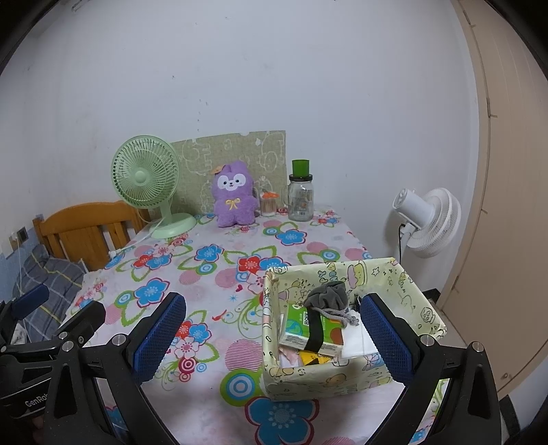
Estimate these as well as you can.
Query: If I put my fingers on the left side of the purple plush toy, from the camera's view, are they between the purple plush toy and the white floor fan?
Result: no
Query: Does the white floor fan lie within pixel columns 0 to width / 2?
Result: no
